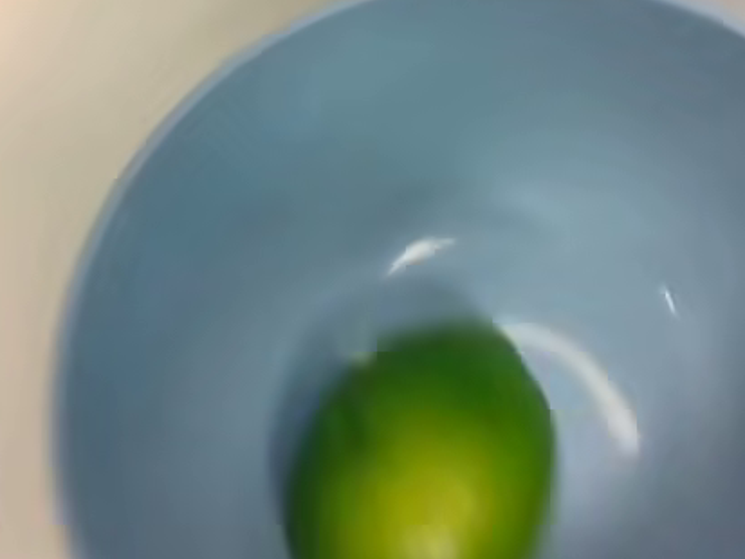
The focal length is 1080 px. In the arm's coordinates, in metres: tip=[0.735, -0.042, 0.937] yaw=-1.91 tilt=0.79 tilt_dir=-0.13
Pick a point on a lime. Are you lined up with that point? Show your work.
Lime: at (423, 466)
Going straight down, the gripper lands at: (517, 511)
Error right in the picture ≈ -0.019 m
Error up in the picture ≈ 0.009 m
Picture right, in the arm's axes = (cos(yaw), sin(yaw)) = (cos(-1.91), sin(-1.91)) = (-0.333, -0.943)
Picture up, in the arm's axes = (-sin(yaw), cos(yaw)) = (0.943, -0.333)
Move = error right × picture right + error up × picture up = -0.019 × (-0.333, -0.943) + 0.009 × (0.943, -0.333) = (0.015, 0.015) m
New position = tip + move = (0.735, -0.042) + (0.015, 0.015) = (0.750, -0.027) m
Length of the move = √(0.015² + 0.015²) = 0.021 m
Lined up (within 0.02 m)? 0.021 ≥ 0.02, so no
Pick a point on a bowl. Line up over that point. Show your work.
Bowl: at (579, 159)
Going straight down, the gripper lands at: (517, 511)
Error right in the picture ≈ 0.021 m
Error up in the picture ≈ 0.092 m
Picture right, in the arm's axes = (cos(yaw), sin(yaw)) = (cos(-1.91), sin(-1.91)) = (-0.333, -0.943)
Picture up, in the arm's axes = (-sin(yaw), cos(yaw)) = (0.943, -0.333)
Move = error right × picture right + error up × picture up = 0.021 × (-0.333, -0.943) + 0.092 × (0.943, -0.333) = (0.080, -0.050) m
New position = tip + move = (0.735, -0.042) + (0.080, -0.050) = (0.815, -0.092) m
Length of the move = √(0.080² + (-0.050)²) = 0.094 m
Lined up before moving (within 0.02 m)? 0.094 ≥ 0.02, so no
